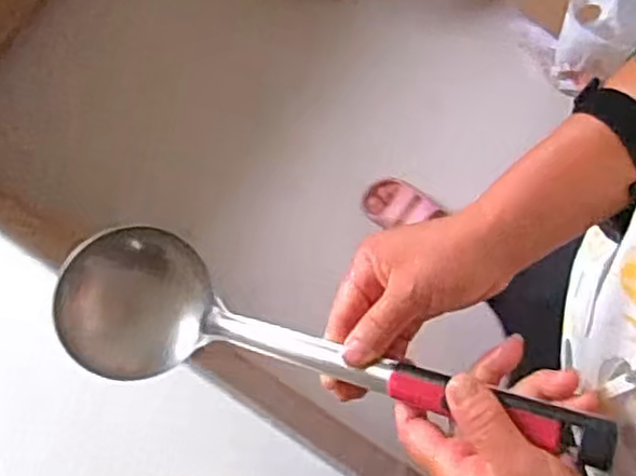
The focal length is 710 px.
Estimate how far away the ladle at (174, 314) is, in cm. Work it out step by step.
Opposite edges: (52, 317), (613, 421)
True size: about 33.2 cm
Size in the image = sqrt((613 - 52)^2 + (421 - 317)^2) = 571 px
Depth = focal length * true size / size in the image = 710 * 33.2 / 571 = 41.3 cm
